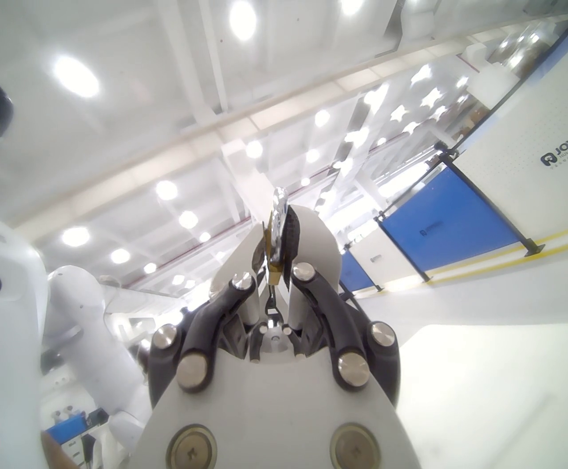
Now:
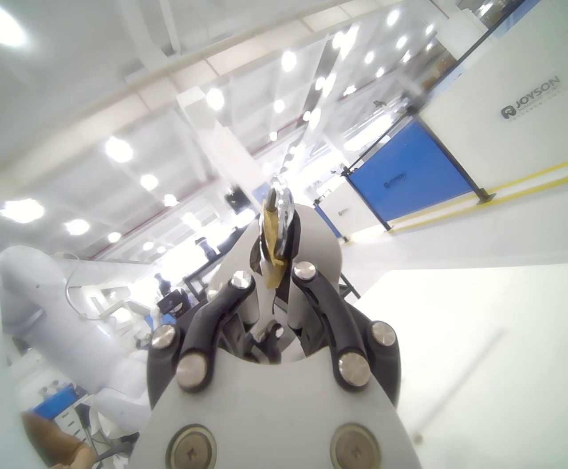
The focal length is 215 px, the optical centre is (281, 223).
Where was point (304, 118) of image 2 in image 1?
[335, 166]
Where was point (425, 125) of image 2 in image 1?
[461, 173]
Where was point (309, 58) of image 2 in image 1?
[342, 114]
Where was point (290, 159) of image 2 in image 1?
[322, 204]
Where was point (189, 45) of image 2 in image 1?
[235, 105]
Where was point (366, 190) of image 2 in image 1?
[399, 236]
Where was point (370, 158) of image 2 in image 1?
[404, 204]
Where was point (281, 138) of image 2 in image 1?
[313, 184]
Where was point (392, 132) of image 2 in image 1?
[427, 179]
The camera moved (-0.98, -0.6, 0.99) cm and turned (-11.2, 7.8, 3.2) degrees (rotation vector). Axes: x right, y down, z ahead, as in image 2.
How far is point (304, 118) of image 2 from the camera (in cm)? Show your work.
In image 1: (335, 166)
Lens distortion: small
Without the rotation = (335, 166) rotated by (11.2, -7.8, -3.2) degrees = (303, 118)
Parallax in x = 303 − 304 = -1 px, too small to triangulate
Depth by eye ≈ 576.3 cm
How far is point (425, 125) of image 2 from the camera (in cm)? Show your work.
In image 1: (461, 173)
Lens distortion: too large to triangulate
Depth by eye ≈ 195.6 cm
